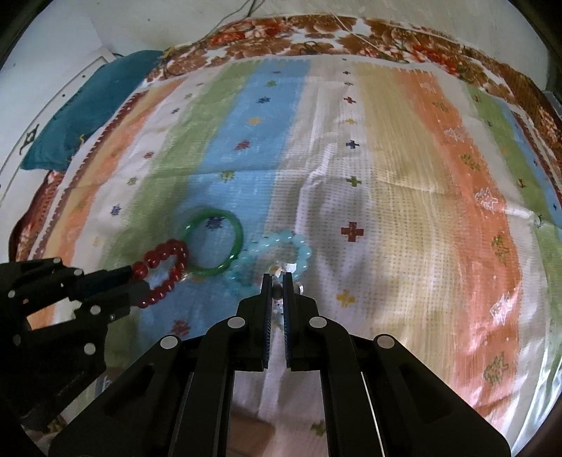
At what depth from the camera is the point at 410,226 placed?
0.178 meters

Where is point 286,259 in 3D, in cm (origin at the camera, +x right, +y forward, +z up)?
(0.5, 18.6, -2.6)

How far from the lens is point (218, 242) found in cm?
21.0

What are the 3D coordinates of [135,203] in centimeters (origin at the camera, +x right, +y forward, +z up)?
(-21.1, 26.1, 3.8)

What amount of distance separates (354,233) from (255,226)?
3.69 inches

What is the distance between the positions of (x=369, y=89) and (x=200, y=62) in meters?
0.540

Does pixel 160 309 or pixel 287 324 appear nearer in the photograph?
pixel 287 324

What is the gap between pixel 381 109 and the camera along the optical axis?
0.266 meters

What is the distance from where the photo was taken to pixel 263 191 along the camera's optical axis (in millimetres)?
225

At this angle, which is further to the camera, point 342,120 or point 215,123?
point 215,123

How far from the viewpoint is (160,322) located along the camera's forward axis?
178mm

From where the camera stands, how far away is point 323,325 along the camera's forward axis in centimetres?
7.7

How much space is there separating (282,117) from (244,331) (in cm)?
29.0

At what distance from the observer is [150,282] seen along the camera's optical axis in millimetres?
200

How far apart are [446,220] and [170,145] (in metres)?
0.399

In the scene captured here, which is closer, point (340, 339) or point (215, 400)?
point (215, 400)

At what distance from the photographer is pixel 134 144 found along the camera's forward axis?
1.111ft

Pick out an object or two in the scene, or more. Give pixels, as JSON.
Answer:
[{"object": "teal cushion", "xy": [87, 108]}]
